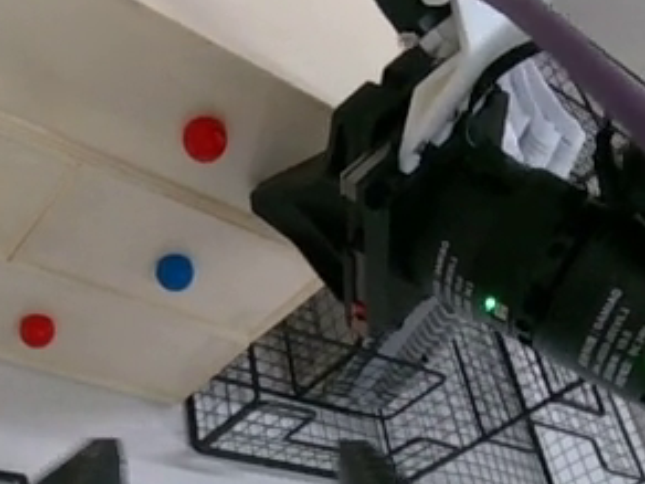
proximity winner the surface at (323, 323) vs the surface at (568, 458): the surface at (323, 323)
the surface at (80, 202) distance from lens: 15.5 in
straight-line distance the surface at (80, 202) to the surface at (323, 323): 10.9 in
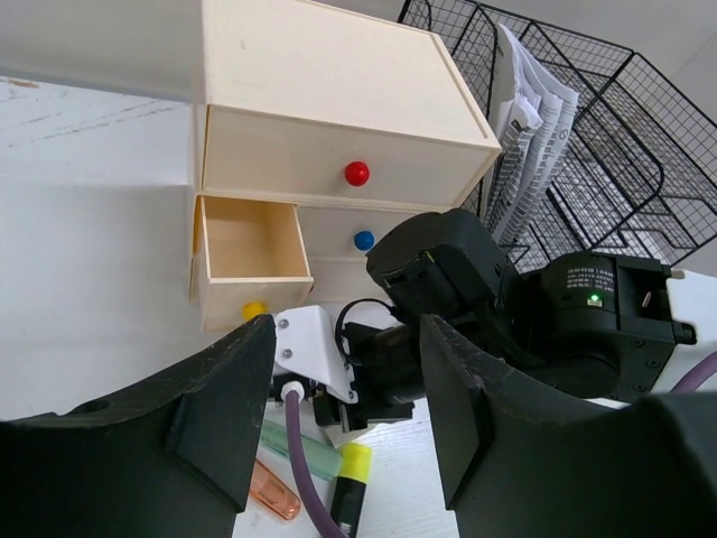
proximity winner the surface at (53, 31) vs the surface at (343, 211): the surface at (343, 211)
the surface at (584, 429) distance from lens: 1.7 in
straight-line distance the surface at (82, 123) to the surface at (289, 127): 15.0 in
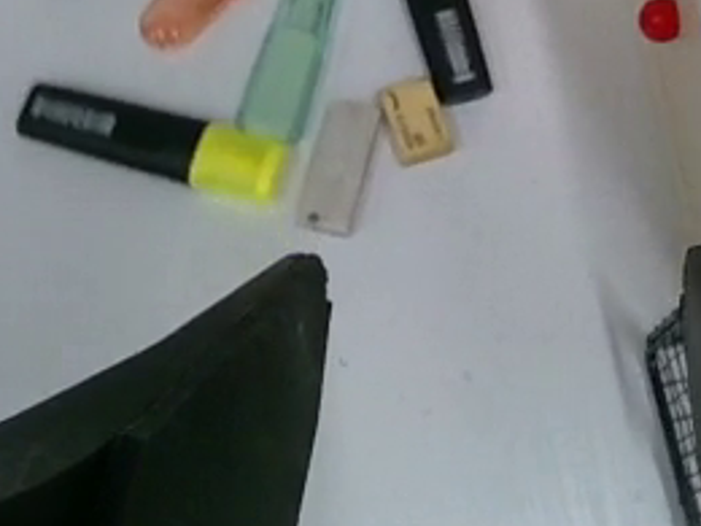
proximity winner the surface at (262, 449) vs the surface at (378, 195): the surface at (262, 449)
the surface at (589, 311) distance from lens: 16.9 in
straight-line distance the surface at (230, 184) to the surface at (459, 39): 4.4 in
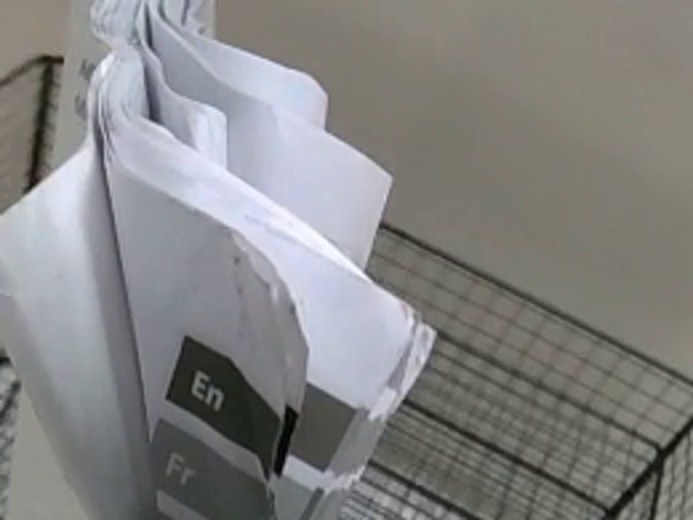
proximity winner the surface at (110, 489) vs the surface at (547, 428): the surface at (110, 489)
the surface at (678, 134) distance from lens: 22.2 in
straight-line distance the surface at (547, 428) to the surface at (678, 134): 8.4 in
